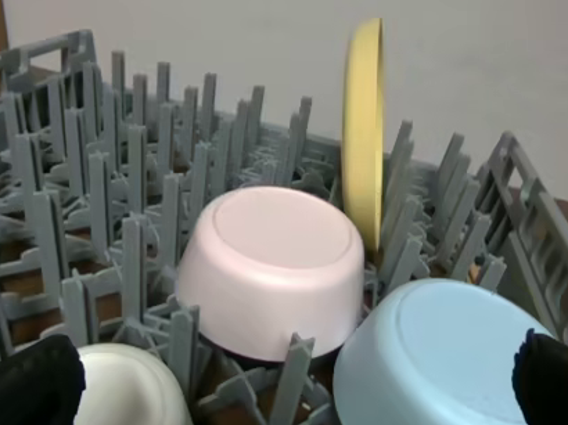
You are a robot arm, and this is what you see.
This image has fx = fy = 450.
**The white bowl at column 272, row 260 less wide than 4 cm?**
no

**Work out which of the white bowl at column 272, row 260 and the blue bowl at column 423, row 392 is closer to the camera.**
blue bowl

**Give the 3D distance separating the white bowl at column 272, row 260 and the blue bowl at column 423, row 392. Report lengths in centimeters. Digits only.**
9.5

